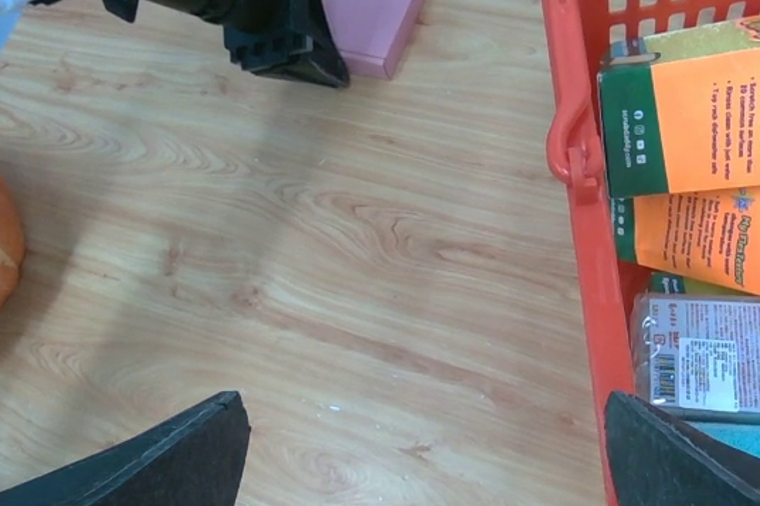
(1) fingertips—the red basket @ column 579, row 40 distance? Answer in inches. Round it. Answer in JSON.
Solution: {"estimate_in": 7}
